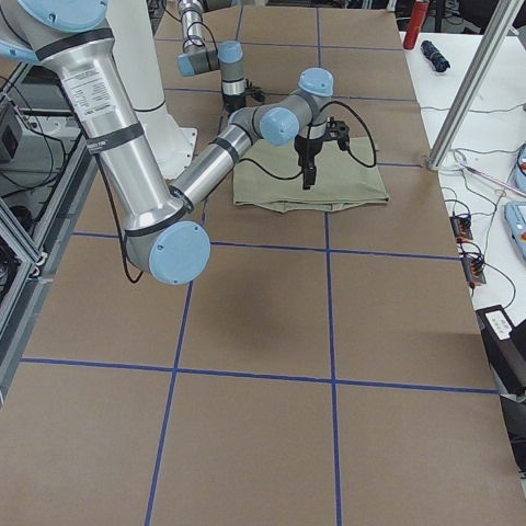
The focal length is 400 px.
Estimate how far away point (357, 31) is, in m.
2.04
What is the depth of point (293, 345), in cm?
106.0
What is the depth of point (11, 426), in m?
0.95
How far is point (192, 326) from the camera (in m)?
1.09
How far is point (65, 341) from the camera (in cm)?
106.5
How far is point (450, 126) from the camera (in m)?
1.29
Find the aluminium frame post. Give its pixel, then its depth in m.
(503, 19), 1.017 m
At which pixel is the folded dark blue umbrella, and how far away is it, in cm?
(430, 50), 204.3 cm
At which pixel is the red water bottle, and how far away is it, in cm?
(419, 16), 198.8 cm
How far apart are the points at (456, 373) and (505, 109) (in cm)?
140.4
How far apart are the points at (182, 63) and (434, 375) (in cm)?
123.3
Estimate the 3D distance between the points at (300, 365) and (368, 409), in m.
0.19
